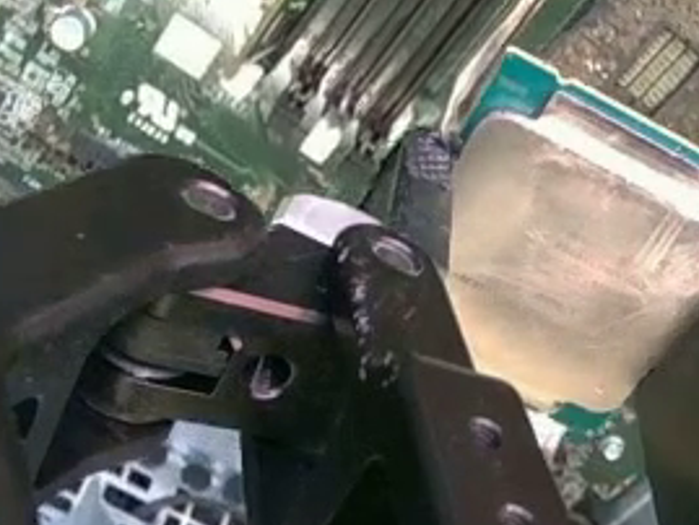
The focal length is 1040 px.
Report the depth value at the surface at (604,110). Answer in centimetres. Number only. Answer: 13.6
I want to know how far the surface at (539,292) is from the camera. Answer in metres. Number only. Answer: 0.146
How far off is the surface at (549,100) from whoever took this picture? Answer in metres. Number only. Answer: 0.134
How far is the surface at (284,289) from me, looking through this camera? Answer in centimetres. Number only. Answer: 11.1
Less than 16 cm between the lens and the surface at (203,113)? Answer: No.
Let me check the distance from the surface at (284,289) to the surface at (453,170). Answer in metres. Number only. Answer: 0.038
